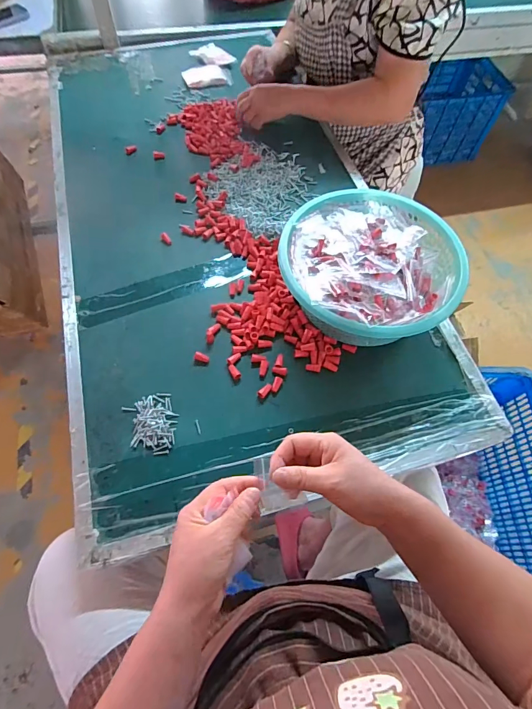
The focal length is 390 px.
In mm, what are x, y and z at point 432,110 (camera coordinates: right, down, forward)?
(787, -1154, 1818)

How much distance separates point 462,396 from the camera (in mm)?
578

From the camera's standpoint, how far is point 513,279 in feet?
5.32

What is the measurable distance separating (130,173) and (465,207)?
6.306ft

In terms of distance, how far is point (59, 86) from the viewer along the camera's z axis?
0.93 m

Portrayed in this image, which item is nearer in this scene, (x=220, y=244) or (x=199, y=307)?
(x=199, y=307)

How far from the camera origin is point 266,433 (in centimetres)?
54.0

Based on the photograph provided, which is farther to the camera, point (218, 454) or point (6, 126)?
point (6, 126)

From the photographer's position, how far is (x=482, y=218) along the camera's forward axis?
2.00 m

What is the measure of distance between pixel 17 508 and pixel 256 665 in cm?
114.0

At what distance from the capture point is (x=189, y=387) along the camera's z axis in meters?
0.57

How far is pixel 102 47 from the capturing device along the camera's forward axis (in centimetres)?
100.5

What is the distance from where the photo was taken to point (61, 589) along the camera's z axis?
0.49 metres

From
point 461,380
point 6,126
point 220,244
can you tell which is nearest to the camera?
point 461,380

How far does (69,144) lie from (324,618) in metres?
0.96

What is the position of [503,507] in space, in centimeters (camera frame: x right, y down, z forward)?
(72.0, 46.4, 116.6)

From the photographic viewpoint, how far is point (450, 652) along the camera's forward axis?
428 millimetres

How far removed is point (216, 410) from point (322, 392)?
0.517 feet

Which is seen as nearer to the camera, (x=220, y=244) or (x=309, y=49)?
(x=220, y=244)

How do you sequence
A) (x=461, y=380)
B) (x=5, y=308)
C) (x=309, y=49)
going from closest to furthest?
(x=461, y=380), (x=309, y=49), (x=5, y=308)

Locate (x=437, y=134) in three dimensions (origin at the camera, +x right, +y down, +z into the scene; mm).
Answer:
(848, -1087, 1901)

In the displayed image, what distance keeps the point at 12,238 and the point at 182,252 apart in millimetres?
861

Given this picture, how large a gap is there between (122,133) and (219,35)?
0.47 m
